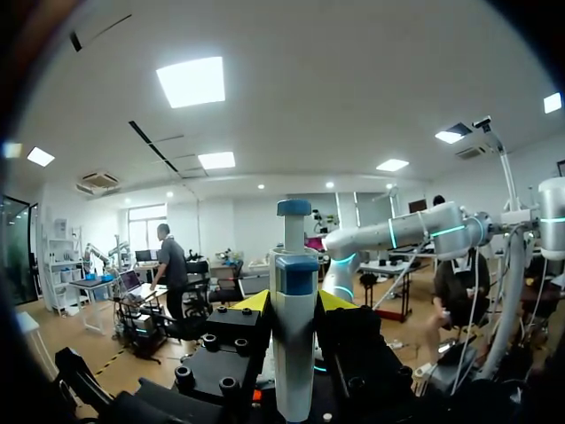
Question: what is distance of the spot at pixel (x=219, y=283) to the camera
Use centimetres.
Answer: 267.8

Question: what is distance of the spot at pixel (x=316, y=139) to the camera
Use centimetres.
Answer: 274.6

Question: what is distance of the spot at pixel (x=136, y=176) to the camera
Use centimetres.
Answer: 284.9

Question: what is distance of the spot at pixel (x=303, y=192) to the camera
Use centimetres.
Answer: 566.7

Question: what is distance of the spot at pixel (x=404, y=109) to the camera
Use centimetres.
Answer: 177.4

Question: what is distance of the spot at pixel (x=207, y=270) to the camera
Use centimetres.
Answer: 230.8

